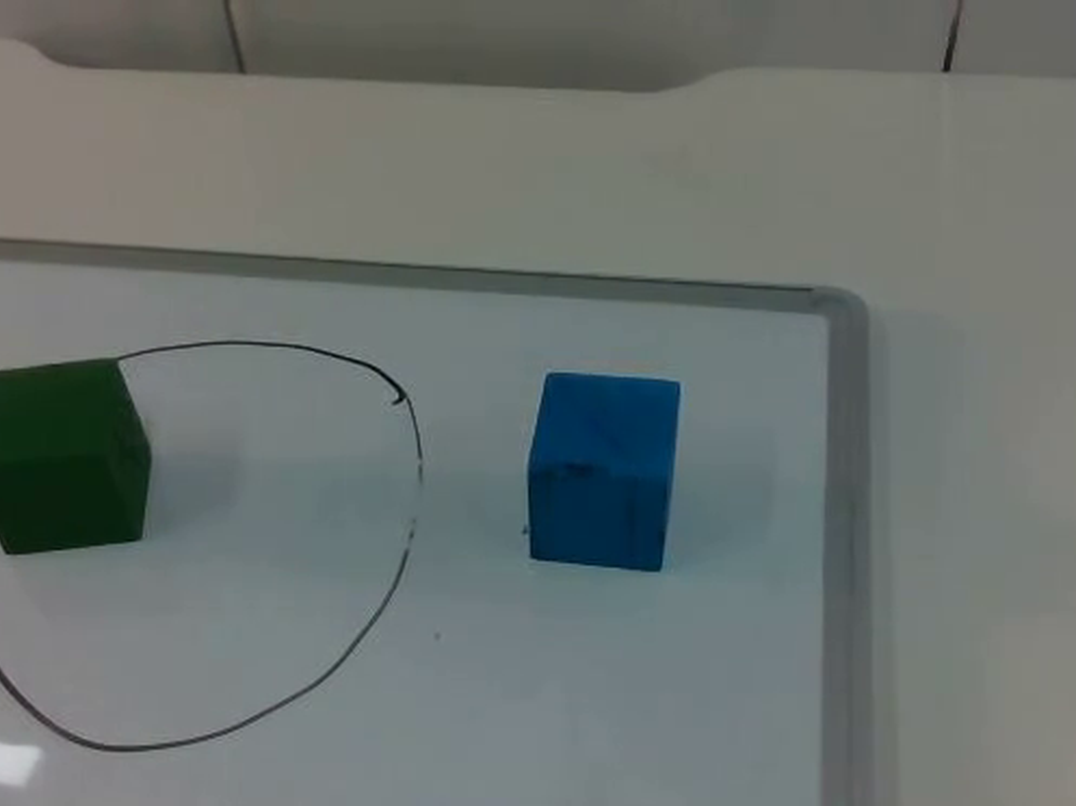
**What's the depth to the green cube near (57, 456)? Measure in m.**
0.457

**How broad is the blue cube near (602, 469)? Measure in m.**
0.049

**How far away does the blue cube near (602, 469) sit from the point where this was shot? Measure in m.**
0.442

